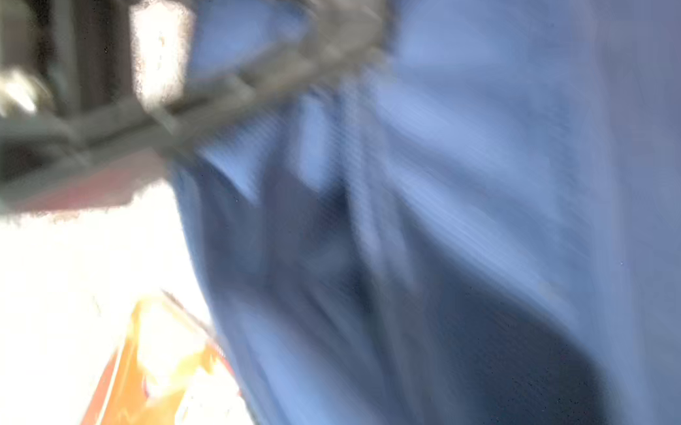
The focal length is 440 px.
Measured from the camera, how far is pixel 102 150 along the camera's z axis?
6.9cm

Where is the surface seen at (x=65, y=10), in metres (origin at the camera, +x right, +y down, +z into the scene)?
(-0.048, -0.033, 0.071)

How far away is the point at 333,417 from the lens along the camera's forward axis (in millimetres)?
70

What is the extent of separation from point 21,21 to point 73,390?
9.40 inches

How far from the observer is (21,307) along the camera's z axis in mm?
277

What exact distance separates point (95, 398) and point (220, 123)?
222 mm

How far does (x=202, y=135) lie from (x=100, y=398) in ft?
0.706

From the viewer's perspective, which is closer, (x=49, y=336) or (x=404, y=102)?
(x=404, y=102)

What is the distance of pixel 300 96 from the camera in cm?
7.5

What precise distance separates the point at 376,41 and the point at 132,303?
0.215 metres

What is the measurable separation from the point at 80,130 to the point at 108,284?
0.208m

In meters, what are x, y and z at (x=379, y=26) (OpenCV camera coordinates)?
(0.006, -0.030, 0.074)

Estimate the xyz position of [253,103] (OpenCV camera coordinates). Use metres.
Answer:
(-0.015, -0.017, 0.073)

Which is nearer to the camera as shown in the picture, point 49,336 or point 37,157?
point 37,157

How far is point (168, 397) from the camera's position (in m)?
0.213

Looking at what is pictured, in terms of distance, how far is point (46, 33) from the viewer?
0.071m

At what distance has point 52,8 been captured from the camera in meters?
0.071

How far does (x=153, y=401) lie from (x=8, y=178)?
18.2cm

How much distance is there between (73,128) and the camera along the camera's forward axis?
68mm

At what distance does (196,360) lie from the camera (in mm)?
211
